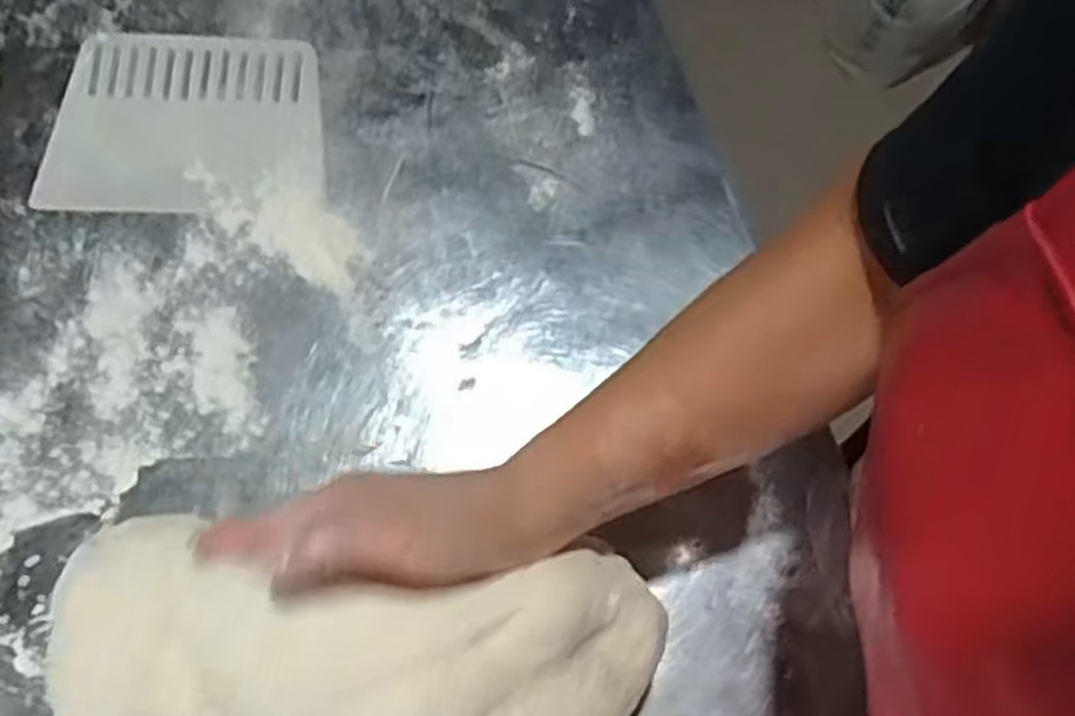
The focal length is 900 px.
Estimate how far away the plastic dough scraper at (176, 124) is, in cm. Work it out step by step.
Opposite edges: (46, 144), (324, 150)
Physical size ≈ 17.4 cm
Size in pixels = sqrt((324 - 46)^2 + (150 - 144)^2) = 278 px
Depth = focal length * physical size / size in pixels = 900 * 17.4 / 278 = 56.3 cm
